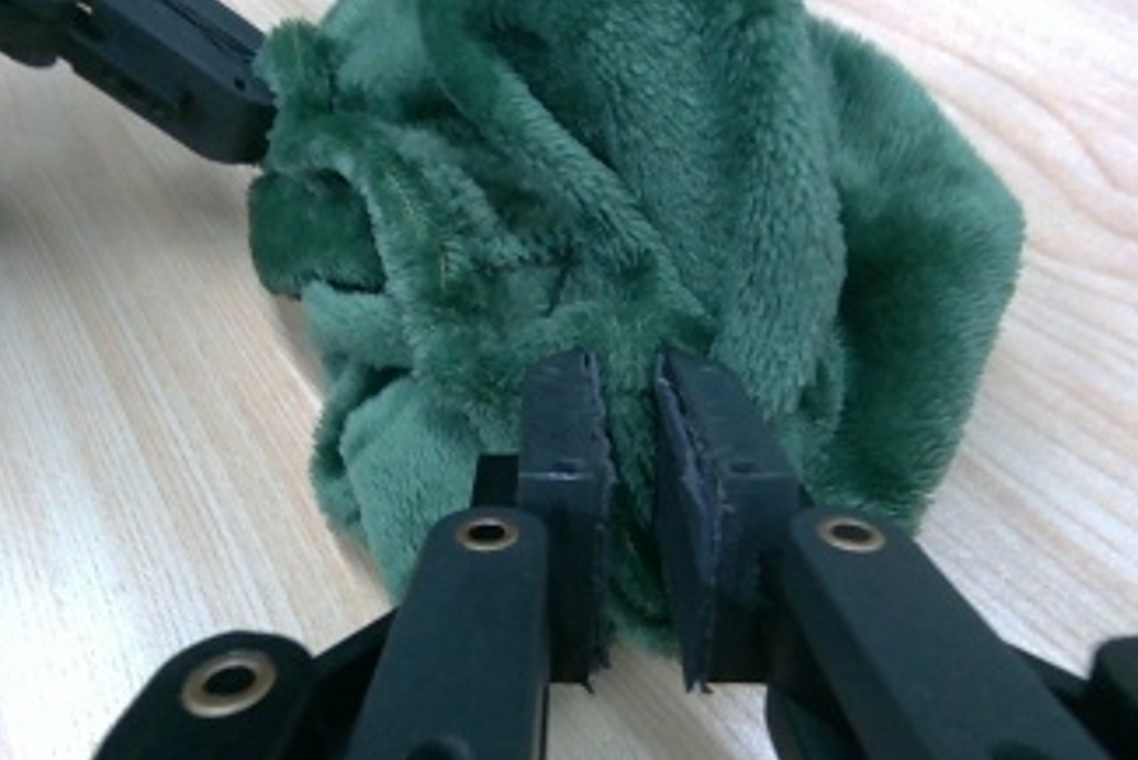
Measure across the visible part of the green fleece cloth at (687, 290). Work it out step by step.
Physical size: about 13.7 cm
Edge pixels: (271, 290), (1010, 290)
Size in the image = 1010 - 271 = 739 px
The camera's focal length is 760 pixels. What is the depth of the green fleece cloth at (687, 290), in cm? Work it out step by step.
Distance from the camera = focal length * physical size / size in the image = 760 * 13.7 / 739 = 14.1 cm
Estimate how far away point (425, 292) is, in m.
0.12
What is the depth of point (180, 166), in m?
0.22
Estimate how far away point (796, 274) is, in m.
0.12
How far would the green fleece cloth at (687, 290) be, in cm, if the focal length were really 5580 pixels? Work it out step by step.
Distance from the camera = focal length * physical size / size in the image = 5580 * 13.7 / 739 = 103.4 cm
